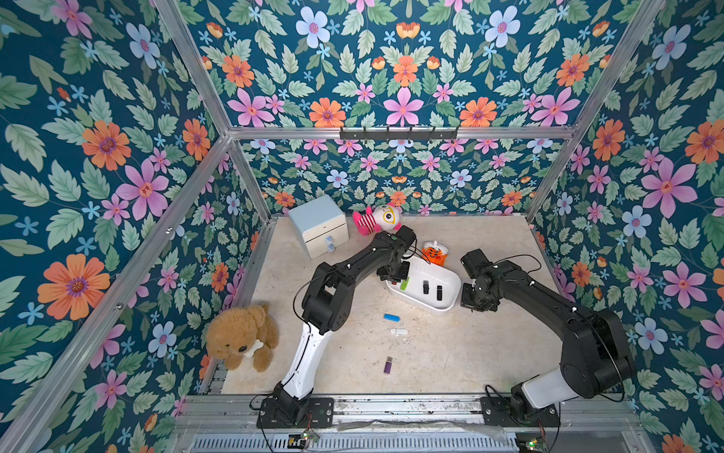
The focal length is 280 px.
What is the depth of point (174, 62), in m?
0.742
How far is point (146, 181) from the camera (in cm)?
66.5
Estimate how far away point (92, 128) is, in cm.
54.1
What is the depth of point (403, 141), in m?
1.000
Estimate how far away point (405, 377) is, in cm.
81.9
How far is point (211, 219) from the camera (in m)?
0.913
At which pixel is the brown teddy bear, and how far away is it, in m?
(233, 334), 0.699 m
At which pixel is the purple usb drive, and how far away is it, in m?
(387, 368), 0.828 m
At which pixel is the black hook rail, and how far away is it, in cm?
(387, 135), 94.1 cm
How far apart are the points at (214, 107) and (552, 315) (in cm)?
107.6
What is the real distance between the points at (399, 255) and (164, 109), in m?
0.721
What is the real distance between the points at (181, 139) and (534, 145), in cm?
114.5
